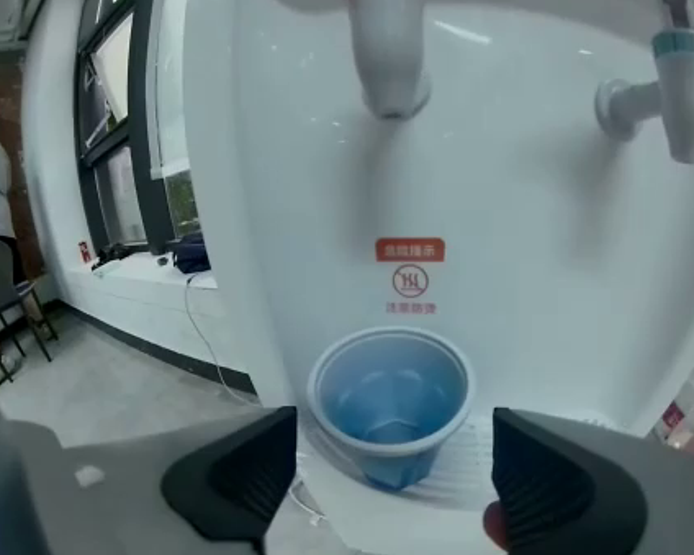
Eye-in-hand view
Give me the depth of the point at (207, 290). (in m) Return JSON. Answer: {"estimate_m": 0.639}
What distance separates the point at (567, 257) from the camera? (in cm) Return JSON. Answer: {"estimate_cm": 9.0}
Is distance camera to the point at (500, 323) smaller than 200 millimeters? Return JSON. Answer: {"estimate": true}
